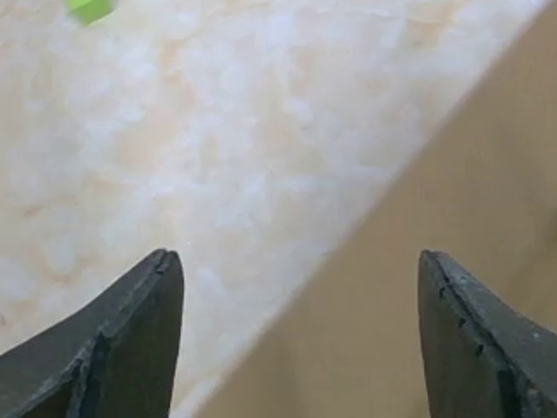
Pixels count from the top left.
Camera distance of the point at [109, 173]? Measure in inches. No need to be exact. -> 22 in
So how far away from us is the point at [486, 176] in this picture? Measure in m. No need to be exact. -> 0.28 m
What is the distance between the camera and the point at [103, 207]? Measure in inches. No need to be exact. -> 21 in
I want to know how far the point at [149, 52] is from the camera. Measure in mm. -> 567 mm
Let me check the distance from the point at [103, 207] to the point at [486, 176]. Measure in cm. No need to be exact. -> 33 cm
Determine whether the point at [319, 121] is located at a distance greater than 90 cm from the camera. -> no
